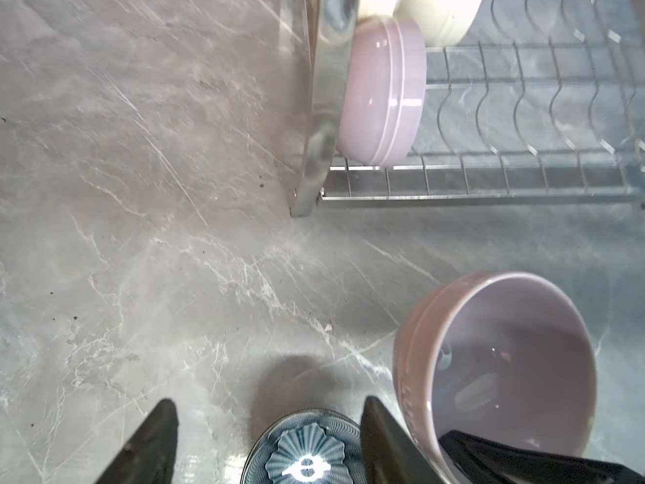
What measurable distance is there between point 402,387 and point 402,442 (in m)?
0.122

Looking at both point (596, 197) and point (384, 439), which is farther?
point (596, 197)

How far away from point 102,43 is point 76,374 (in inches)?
13.41

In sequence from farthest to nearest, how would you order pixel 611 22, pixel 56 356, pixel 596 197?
pixel 611 22 → pixel 596 197 → pixel 56 356

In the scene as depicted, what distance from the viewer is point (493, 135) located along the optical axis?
0.399 meters

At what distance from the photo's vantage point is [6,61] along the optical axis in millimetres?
319

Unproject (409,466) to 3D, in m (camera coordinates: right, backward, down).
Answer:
(0.017, -0.073, 0.043)

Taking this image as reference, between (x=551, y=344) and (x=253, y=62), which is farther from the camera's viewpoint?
(x=253, y=62)

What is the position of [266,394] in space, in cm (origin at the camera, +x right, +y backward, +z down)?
(-5.5, -31.0, 13.4)

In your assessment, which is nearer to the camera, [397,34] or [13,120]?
[397,34]

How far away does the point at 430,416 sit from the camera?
0.175m

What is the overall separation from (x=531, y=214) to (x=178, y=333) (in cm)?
38.3

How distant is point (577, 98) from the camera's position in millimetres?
424

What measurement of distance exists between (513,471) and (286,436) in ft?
0.515

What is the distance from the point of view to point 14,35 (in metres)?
0.326

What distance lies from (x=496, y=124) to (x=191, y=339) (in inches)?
15.51

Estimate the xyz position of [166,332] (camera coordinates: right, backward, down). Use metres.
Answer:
(-0.153, -0.303, 0.082)

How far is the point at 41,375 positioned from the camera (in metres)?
0.277

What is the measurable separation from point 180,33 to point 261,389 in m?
0.380

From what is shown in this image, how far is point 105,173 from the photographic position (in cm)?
31.8

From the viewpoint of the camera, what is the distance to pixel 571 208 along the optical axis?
39.6 centimetres

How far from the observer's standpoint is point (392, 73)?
0.764 ft

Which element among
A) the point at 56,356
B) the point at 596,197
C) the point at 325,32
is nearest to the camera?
the point at 325,32
